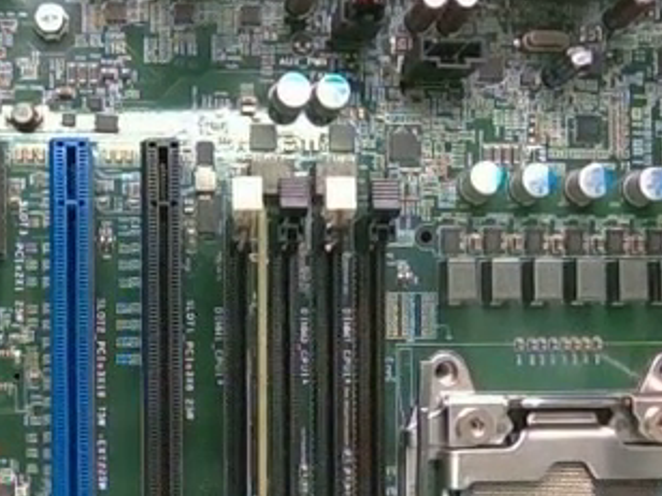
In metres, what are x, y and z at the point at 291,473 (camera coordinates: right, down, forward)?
(-0.009, 0.053, 0.194)

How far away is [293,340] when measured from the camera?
0.197 metres

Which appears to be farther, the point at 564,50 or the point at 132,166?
the point at 564,50

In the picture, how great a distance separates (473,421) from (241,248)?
0.224 ft

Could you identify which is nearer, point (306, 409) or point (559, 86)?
point (306, 409)

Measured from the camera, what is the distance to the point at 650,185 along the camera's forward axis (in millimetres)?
214

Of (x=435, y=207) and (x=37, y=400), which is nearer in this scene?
(x=37, y=400)

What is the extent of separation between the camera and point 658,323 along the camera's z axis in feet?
0.714

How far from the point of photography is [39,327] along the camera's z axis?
18.8 cm

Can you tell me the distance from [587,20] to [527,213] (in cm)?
5.0

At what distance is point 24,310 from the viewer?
18.8cm

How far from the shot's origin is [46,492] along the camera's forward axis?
18.4 cm

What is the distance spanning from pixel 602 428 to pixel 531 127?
7.4 cm

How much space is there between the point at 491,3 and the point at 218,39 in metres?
0.067

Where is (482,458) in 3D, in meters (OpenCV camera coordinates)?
(0.035, 0.050, 0.200)

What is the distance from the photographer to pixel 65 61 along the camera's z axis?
0.196 meters

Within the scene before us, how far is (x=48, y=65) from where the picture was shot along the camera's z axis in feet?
0.641

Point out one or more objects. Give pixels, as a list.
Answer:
- ram (263, 447)
